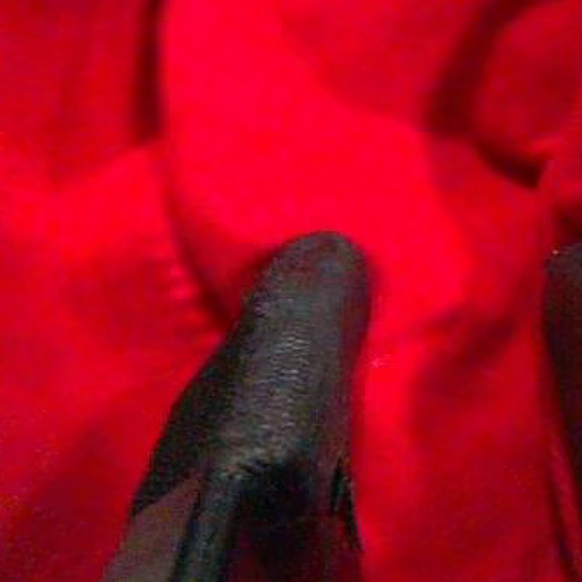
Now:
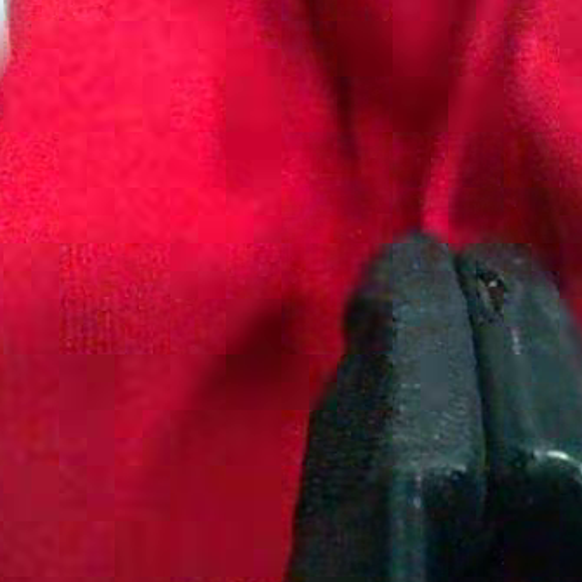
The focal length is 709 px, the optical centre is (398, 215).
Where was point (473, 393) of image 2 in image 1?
on the gripper
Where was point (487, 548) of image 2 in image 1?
on the gripper
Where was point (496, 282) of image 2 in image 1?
on the gripper
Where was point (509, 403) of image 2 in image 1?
on the gripper
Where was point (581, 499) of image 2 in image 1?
on the gripper
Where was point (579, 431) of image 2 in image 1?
on the gripper
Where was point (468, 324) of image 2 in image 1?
on the gripper
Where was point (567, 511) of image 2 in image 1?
on the gripper
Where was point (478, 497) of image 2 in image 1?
on the gripper
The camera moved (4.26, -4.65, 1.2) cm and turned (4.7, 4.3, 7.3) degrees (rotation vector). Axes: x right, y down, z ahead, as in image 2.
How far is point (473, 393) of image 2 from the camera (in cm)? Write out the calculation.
Match in image 1: it moves with the camera, so can't triangulate
Estimated depth ≈ 6.3 cm
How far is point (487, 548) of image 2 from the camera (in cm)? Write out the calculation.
Match in image 1: it moves with the camera, so can't triangulate
Estimated depth ≈ 6.1 cm
